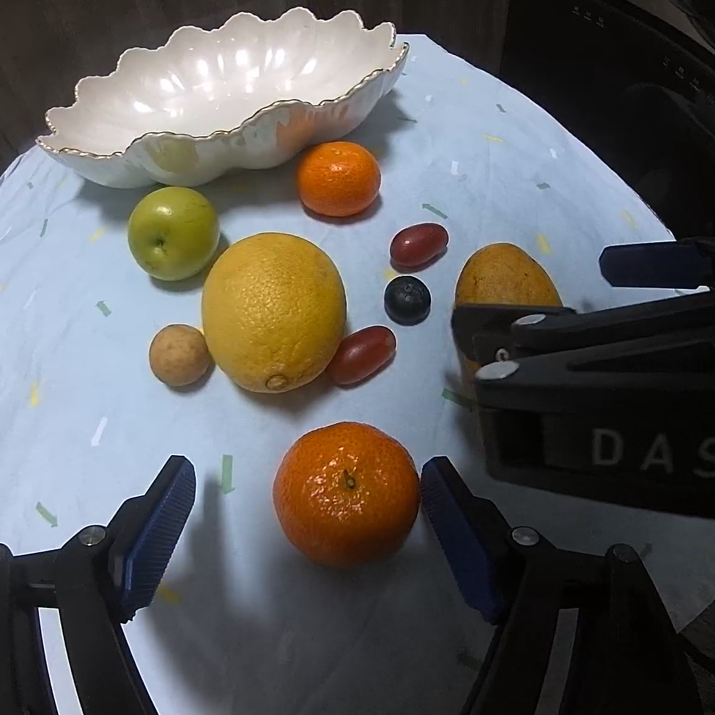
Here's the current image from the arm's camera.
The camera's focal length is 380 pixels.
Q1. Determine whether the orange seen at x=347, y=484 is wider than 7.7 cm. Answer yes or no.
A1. No.

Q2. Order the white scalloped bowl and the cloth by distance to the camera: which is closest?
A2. The cloth.

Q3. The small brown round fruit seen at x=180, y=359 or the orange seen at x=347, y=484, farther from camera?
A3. The small brown round fruit.

